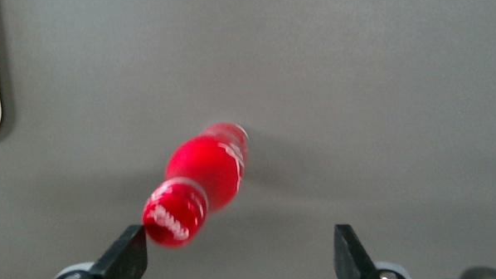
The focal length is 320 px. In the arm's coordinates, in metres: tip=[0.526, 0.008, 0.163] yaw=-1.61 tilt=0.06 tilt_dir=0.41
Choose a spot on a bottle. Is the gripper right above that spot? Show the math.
Bottle: at (204, 170)
Where the gripper would land: (252, 160)
Error right in the picture ≈ -0.020 m
Error up in the picture ≈ 0.025 m, after correcting for the viewing angle (in raw pixels, the point is below the landing spot)
Picture right, in the arm's axes = (cos(yaw), sin(yaw)) = (cos(-1.61), sin(-1.61)) = (-0.039, -0.999)
Picture up, in the arm's axes = (-sin(yaw), cos(yaw)) = (0.999, -0.039)
Move = error right × picture right + error up × picture up = -0.020 × (-0.039, -0.999) + 0.025 × (0.999, -0.039) = (0.026, 0.019) m
New position = tip + move = (0.526, 0.008) + (0.026, 0.019) = (0.552, 0.027) m
Length of the move = √(0.026² + 0.019²) = 0.032 m
Lined up (within 0.02 m)? 0.032 ≥ 0.02, so no
